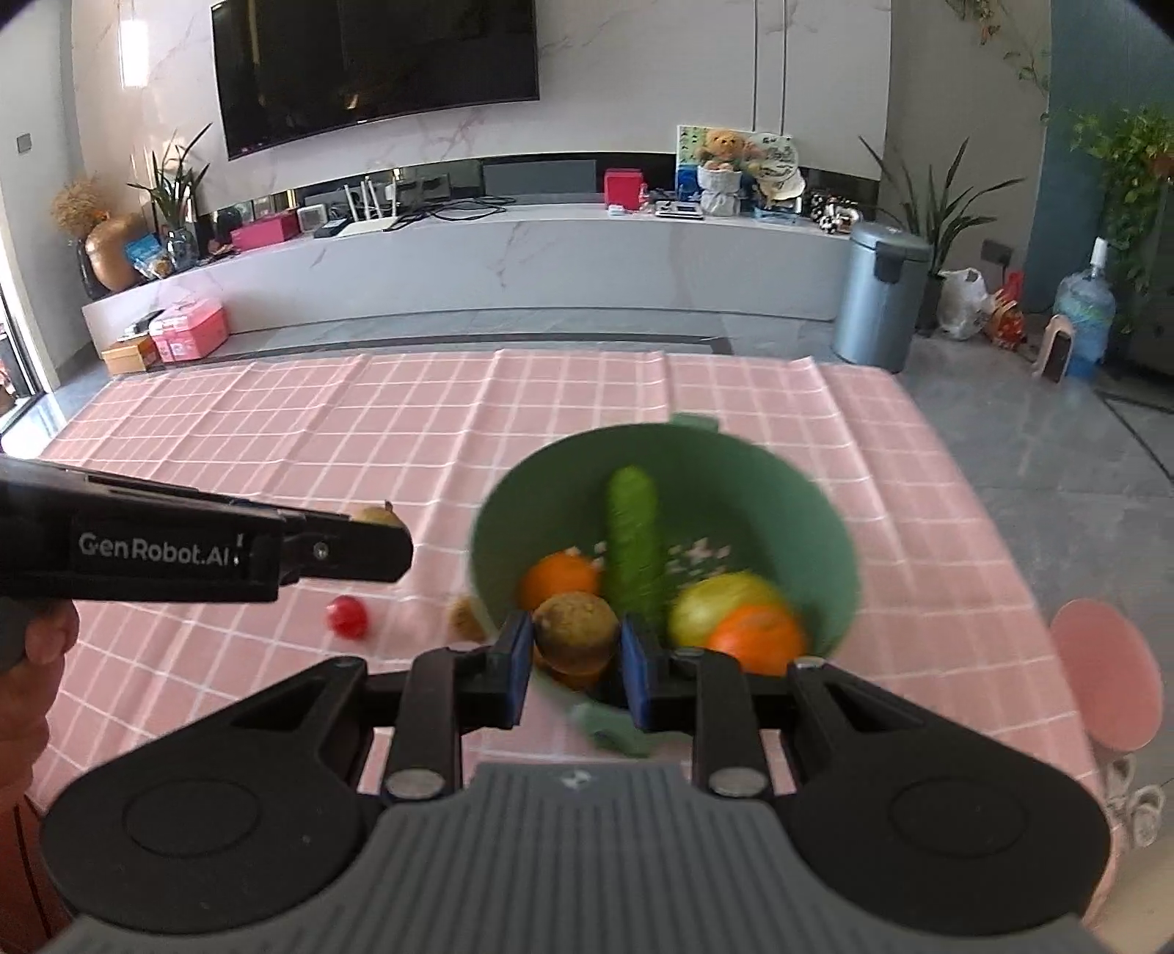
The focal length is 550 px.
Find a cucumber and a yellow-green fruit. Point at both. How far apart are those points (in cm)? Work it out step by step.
Cucumber: pixel (633, 577), depth ~ 27.9 cm
Yellow-green fruit: pixel (703, 604), depth ~ 25.1 cm
Gap across the image ~ 3.2 cm
Depth gap = 27.9 - 25.1 = 2.8 cm
Total distance = sqrt(gap across the image**2 + depth gap**2) = sqrt(3.2**2 + 2.8**2) = 4.3 cm
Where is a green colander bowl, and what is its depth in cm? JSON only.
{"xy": [735, 508], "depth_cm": 32.8}
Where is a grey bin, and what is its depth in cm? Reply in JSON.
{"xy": [886, 260], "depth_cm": 114.6}
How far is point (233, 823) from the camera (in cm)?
4.3
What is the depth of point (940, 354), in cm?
146.1
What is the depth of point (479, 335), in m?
1.56
